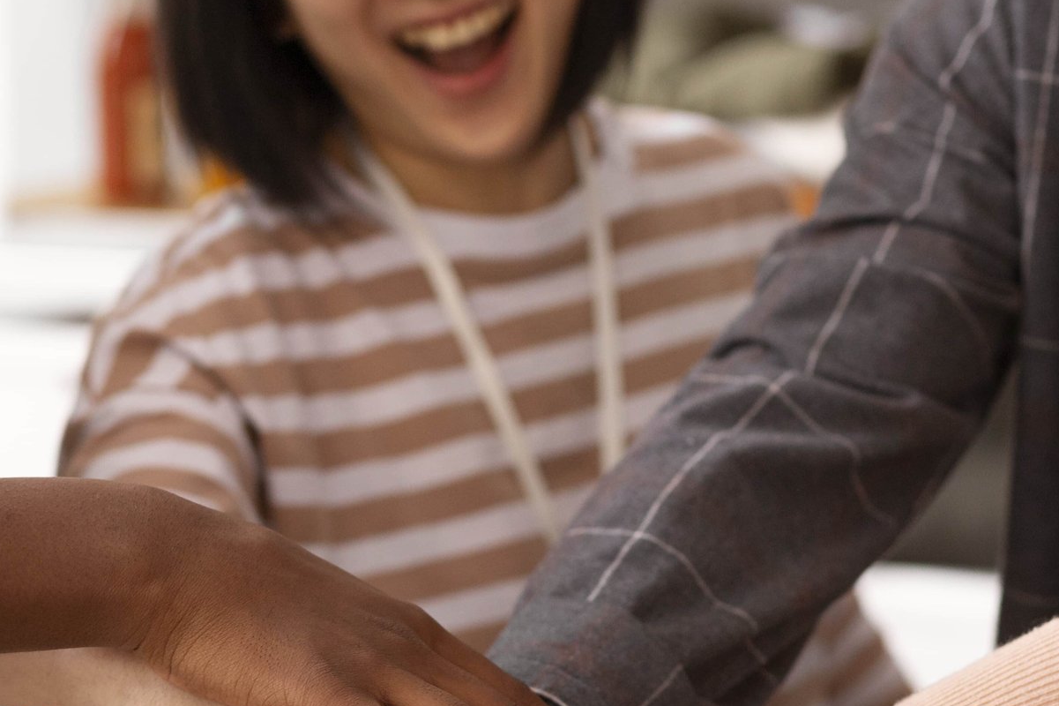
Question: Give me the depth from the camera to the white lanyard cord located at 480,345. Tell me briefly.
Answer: It's 1.62 meters away.

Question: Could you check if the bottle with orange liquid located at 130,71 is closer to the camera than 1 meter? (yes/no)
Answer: No.

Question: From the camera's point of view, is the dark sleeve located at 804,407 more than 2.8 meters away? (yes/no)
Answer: No.

